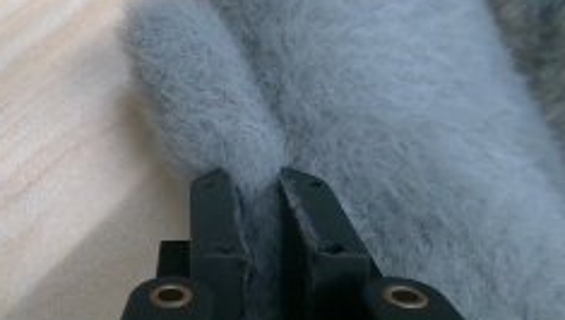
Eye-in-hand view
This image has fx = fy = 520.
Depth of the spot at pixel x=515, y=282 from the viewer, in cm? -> 10.4 cm
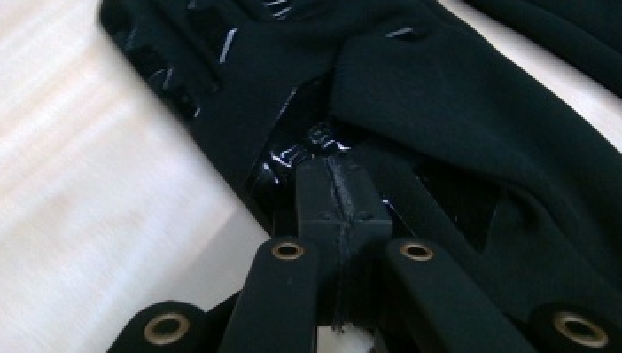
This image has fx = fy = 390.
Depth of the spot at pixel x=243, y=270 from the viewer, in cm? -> 11.1 cm
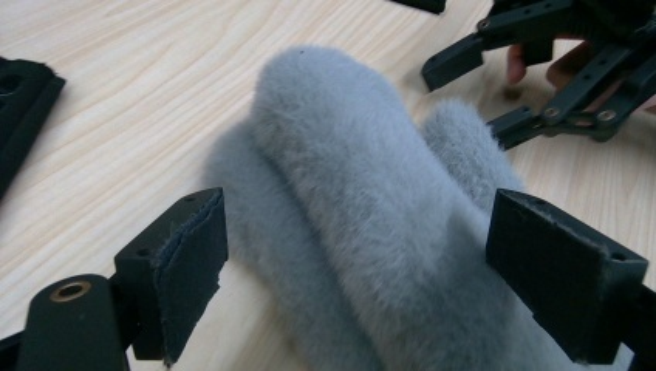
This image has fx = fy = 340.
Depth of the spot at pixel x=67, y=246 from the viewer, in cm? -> 14.4 cm
